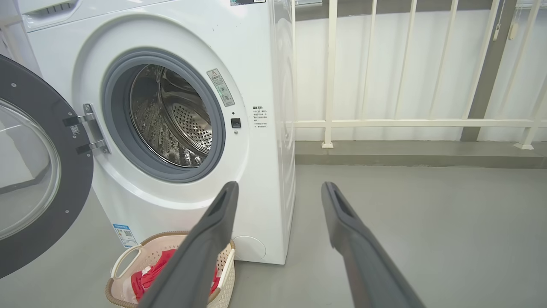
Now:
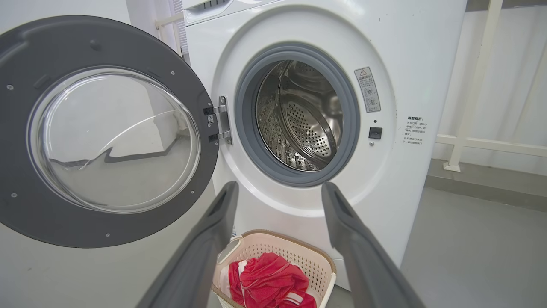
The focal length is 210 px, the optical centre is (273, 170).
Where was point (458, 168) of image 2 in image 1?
[331, 145]
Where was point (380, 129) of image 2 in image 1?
[238, 119]
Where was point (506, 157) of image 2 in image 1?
[362, 131]
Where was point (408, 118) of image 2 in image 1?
[253, 107]
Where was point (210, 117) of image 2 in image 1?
[74, 127]
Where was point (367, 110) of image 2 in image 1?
[225, 105]
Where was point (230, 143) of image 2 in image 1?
[107, 152]
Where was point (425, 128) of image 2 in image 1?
[266, 114]
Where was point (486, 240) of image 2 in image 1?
[353, 194]
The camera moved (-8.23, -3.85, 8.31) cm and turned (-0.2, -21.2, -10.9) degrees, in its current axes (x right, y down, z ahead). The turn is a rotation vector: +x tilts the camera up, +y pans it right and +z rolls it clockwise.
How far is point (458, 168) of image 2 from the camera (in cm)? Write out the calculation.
In image 1: (331, 145)
Lens distortion: too large to triangulate
Depth ≈ 109.2 cm
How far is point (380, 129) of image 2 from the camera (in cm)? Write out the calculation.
In image 1: (238, 119)
Lens distortion: small
Without the rotation = (238, 119) rotated by (0.2, 21.2, 10.9) degrees = (327, 119)
Disparity in x = 327 - 380 = -53 px
Pixels from centre = 327 - 273 = 54 px
Depth = (focal length × move right - pixels from centre × move ahead) / disparity = (210 × (-8.23) - 54 × 8.31) / (-53) = (-1728.3 - 448.74) / (-53) = -2177.04 / (-53) = 41.1 cm
